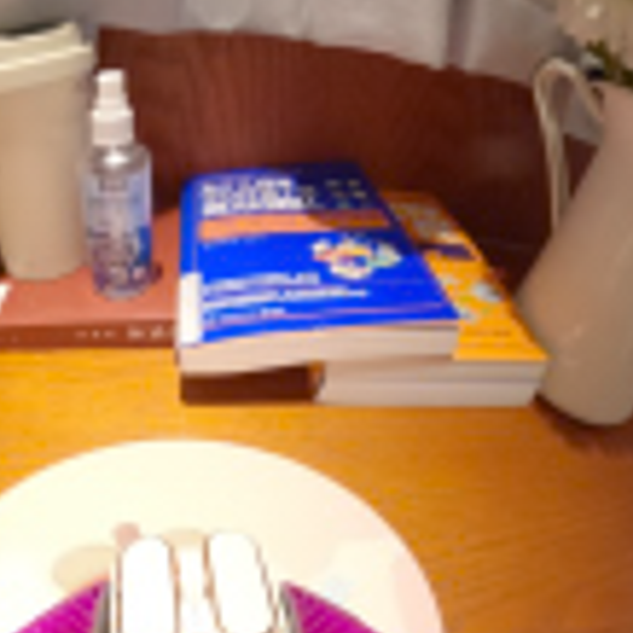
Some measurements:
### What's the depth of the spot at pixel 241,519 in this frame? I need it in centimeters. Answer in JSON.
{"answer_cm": 21.5}

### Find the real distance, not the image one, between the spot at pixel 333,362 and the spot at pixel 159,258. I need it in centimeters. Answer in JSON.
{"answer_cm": 14.4}

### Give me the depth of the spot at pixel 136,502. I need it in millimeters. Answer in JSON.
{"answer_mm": 210}

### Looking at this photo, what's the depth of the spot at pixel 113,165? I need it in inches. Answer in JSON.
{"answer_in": 9.6}

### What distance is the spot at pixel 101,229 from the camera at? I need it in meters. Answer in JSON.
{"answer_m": 0.263}

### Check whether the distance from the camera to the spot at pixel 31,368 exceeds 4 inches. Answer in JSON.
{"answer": true}

